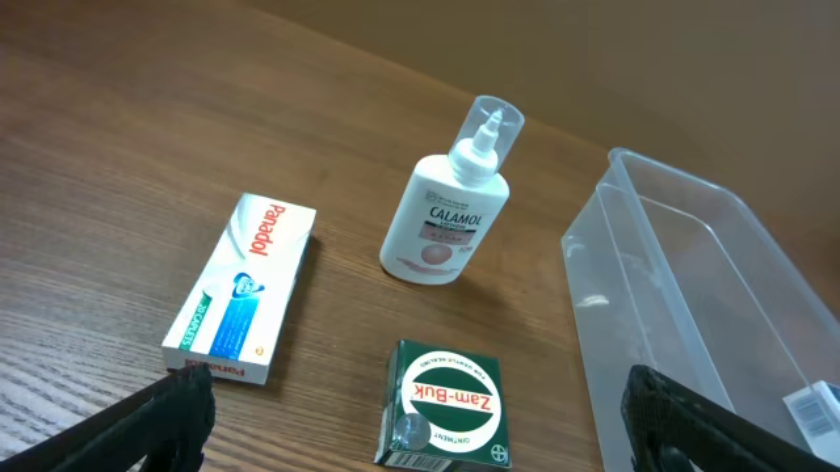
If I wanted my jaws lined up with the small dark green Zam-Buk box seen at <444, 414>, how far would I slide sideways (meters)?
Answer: Right by 0.013 m.
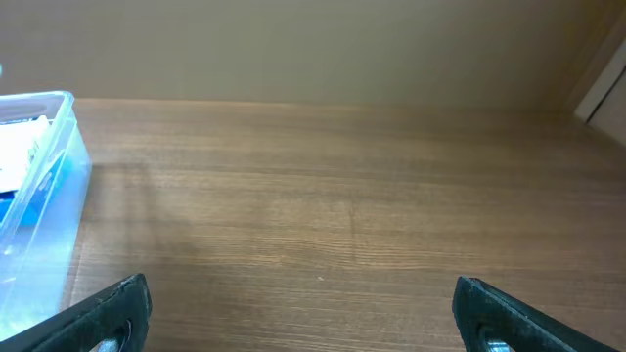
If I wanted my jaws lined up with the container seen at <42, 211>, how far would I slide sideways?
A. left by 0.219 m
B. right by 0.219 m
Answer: A. left by 0.219 m
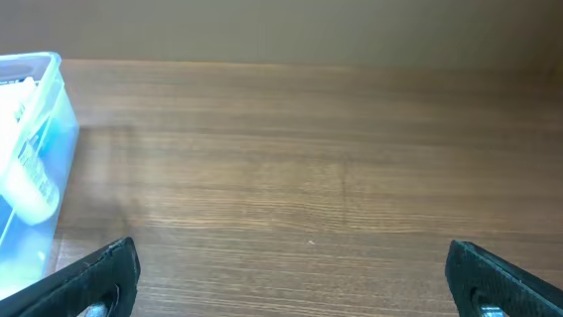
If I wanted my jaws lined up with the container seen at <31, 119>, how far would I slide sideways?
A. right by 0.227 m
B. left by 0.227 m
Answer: B. left by 0.227 m
